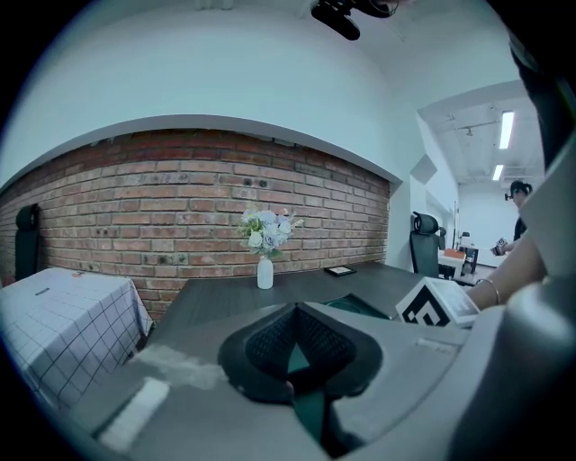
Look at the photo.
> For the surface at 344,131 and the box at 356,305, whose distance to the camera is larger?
surface at 344,131
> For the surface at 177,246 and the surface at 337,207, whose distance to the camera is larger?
surface at 337,207
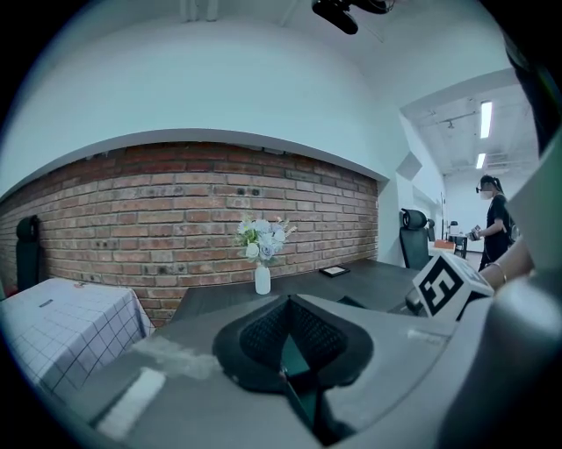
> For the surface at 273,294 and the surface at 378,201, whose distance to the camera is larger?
surface at 378,201
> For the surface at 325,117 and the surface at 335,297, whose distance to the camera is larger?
surface at 325,117
